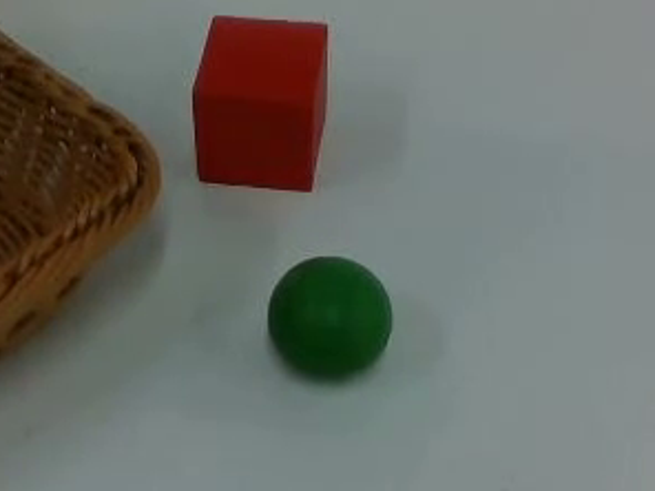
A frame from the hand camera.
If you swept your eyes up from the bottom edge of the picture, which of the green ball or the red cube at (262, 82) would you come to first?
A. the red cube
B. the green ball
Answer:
B.
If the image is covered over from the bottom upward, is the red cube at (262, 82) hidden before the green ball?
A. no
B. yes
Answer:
A.
